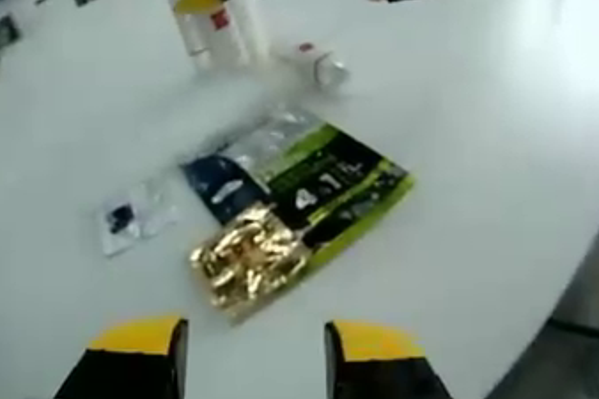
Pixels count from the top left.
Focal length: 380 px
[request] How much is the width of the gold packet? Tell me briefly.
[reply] 6.1 centimetres
